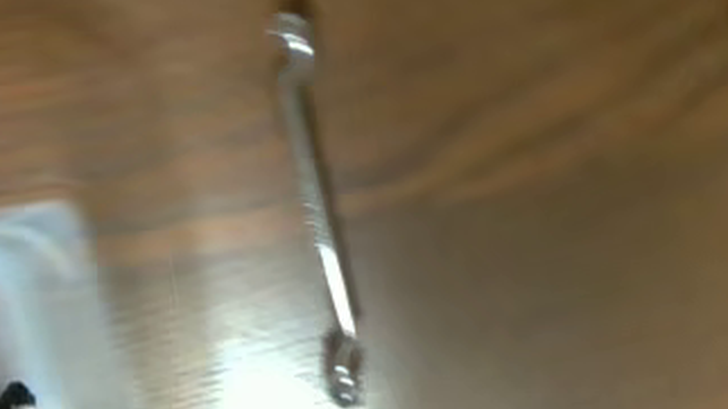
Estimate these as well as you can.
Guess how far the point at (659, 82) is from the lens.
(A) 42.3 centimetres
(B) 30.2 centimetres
(B)
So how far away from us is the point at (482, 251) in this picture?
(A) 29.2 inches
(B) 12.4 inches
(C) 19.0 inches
(B)
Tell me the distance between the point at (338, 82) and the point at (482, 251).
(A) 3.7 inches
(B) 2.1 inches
(A)
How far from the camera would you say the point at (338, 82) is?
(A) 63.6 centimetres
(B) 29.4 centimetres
(B)
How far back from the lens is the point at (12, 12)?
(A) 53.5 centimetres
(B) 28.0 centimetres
(B)
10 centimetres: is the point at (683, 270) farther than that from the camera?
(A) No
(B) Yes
(B)
